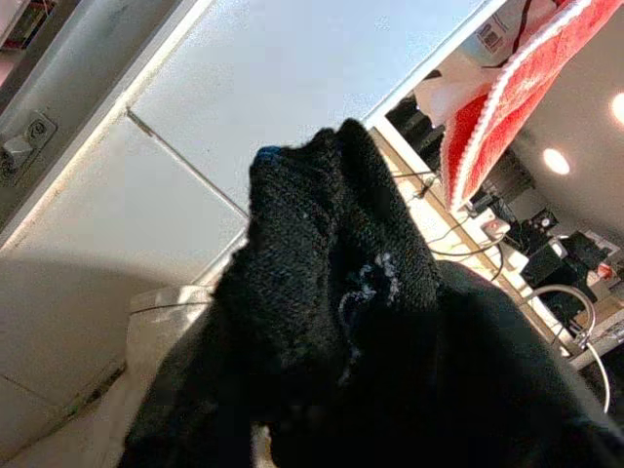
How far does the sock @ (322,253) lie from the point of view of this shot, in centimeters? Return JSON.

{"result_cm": 6.7}

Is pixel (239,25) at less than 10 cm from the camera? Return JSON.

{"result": false}

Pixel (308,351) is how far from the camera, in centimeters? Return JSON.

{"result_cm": 6.5}

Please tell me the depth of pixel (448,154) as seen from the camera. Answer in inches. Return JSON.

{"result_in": 16.6}

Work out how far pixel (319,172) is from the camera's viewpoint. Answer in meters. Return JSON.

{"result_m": 0.070}

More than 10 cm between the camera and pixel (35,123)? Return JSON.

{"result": true}

